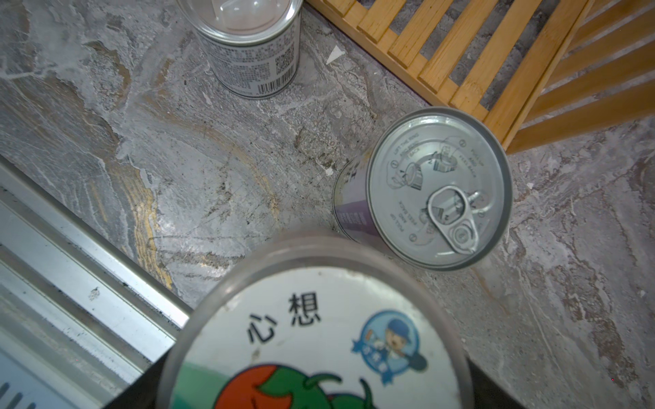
**Question:** Give the pixel coordinates of a tomato-lidded jar.
**Answer:** (312,336)

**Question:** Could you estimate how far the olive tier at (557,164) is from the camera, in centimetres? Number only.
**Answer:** can't see any olive tier

**Question:** How far off is the point at (436,216) from whoever took this picture, in centimetres? Number only.
**Answer:** 11.3

**Question:** Is the point at (199,202) more distant from the camera than 30 centimeters? (yes/no)
**Answer:** no

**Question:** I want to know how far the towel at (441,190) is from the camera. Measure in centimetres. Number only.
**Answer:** not in the image

